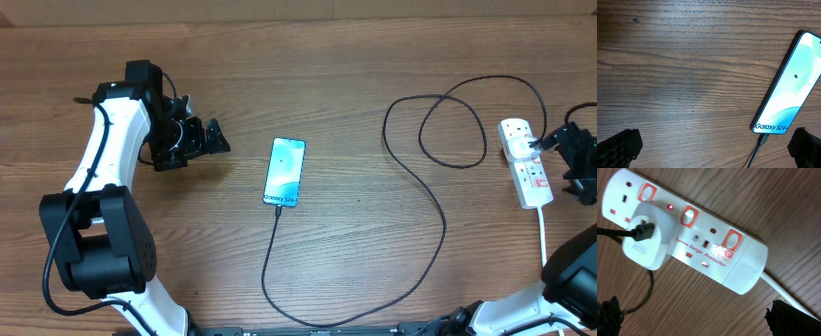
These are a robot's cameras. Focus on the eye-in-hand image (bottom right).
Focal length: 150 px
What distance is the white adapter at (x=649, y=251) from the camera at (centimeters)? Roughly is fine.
roughly 15 centimeters
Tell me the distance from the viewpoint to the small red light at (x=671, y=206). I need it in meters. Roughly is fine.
roughly 0.16 meters
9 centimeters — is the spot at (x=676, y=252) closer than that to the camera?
no
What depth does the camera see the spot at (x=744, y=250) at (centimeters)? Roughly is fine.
roughly 17 centimeters
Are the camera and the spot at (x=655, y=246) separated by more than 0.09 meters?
yes
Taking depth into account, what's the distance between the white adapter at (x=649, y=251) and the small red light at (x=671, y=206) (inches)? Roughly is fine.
roughly 2 inches
